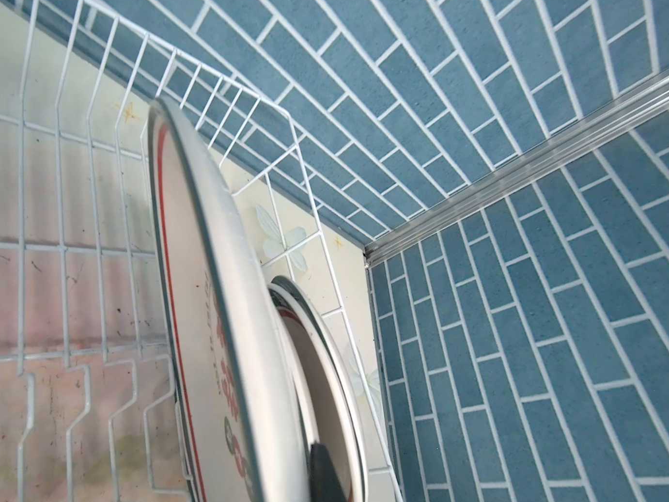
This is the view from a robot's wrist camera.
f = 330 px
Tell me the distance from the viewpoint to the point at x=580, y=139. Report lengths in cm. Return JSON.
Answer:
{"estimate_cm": 53.8}
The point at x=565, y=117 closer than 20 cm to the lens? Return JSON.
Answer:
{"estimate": false}
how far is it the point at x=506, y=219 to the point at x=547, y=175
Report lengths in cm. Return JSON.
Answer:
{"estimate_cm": 8.3}
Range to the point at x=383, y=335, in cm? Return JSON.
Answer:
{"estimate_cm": 66.8}
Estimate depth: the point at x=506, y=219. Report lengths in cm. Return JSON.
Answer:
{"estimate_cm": 59.7}
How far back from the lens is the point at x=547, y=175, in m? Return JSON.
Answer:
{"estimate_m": 0.580}
